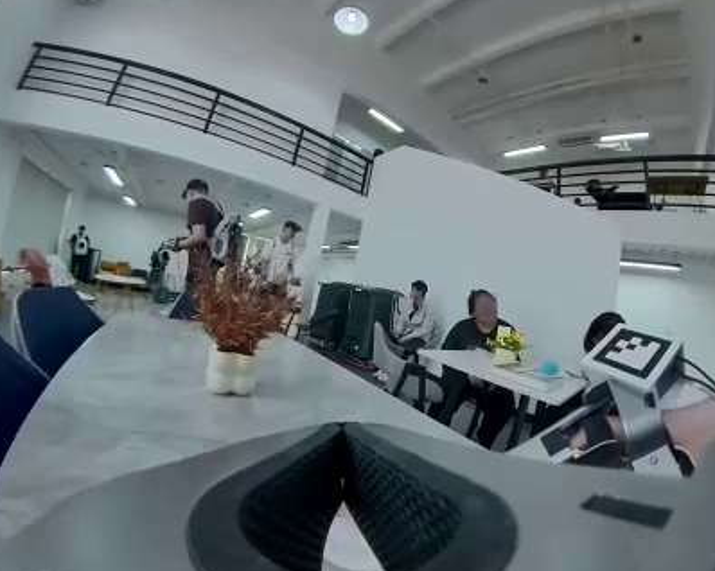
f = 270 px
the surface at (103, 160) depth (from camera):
3.15 m.
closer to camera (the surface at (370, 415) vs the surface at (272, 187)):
The surface at (370, 415).
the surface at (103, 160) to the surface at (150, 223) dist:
2.10 m.
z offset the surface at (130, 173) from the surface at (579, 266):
1.40 m.
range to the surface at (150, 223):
5.07 m.
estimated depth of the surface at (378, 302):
3.42 m.
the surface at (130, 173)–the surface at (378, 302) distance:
4.75 m.
